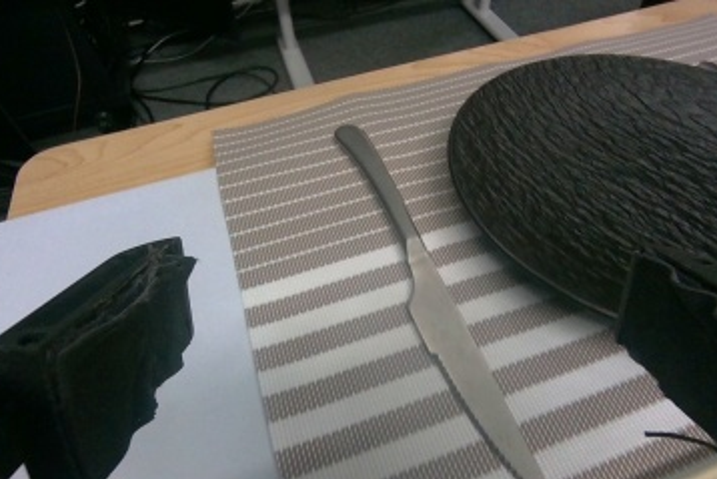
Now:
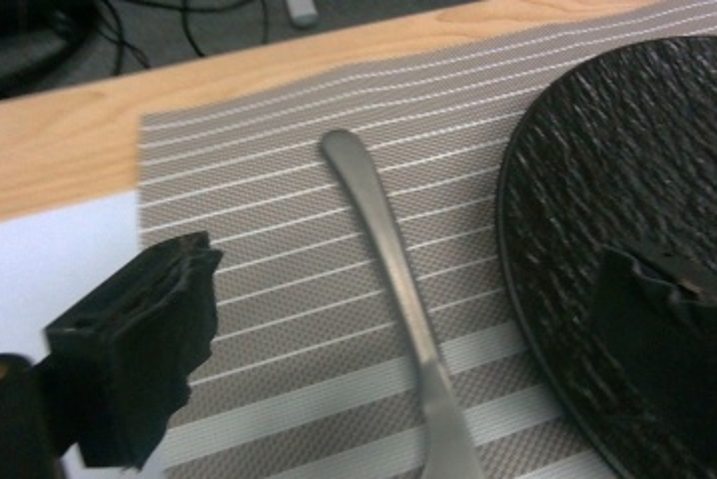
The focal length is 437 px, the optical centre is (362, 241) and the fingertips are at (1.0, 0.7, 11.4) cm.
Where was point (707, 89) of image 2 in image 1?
[588, 85]
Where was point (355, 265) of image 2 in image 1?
[363, 198]
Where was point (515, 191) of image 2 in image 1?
[460, 141]
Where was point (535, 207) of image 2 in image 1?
[475, 151]
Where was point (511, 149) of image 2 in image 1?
[457, 119]
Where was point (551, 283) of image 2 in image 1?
[486, 188]
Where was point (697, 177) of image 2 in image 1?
[583, 133]
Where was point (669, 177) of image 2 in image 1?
[564, 134]
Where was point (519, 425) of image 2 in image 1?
[473, 274]
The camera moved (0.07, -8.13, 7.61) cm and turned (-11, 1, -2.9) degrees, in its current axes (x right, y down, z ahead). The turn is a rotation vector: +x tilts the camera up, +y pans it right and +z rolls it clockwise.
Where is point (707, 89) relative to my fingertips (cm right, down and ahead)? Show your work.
Same point in image 1: (588, 85)
Lens distortion: small
Without the rotation = (588, 85) rotated by (11, -1, 2.9) degrees = (609, -3)
Parallax in x = 609 − 707 = -98 px
Pixels from centre = 609 − 362 = 247 px
Depth = (focal length × move right − pixels from centre × move ahead) / parallax = (437 × 0.07 − 247 × 7.61) / (-98) = (30.59 − 1879.67) / (-98) = -1849.08 / (-98) = 18.9 cm
Right of the camera ≈ 15.1 cm
Down from the camera ≈ -6.7 cm
From the fingertips = (right, down, depth) − fingertips = (15.1, -6.7, 18.9) − (1.0, 0.7, 11.4) = (14.1, -7.4, 7.5) cm
Is that point where the fingertips would close? no
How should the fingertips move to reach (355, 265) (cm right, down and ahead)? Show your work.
Same point in image 1: (363, 198)
Lens distortion: small
Without the rotation = (363, 198) rotated by (11, -1, 2.9) degrees = (360, 111)
Parallax in y = 111 − 265 = -154 px
Pixels from centre = 111 − 241 = -130 px
Depth = (focal length × move down − pixels from centre × move ahead) / parallax = (437 × (-8.13) − (-130) × 7.61) / (-154) = (-3552.81 − (-989.3)) / (-154) = -2563.51 / (-154) = 16.6 cm
Right of the camera = (x − centre x) × depth / focal length = (355 − 362) × 16.6 / 437 = -0.3 cm
Down from the camera = (y − centre y) × depth / focal length = (265 − 241) × 16.6 / 437 = 0.9 cm
From the fingertips = (right, down, depth) − fingertips = (-0.3, 0.9, 16.6) − (1.0, 0.7, 11.4) = (-1.3, 0.2, 5.2) cm
Is that point where the fingertips would close? no
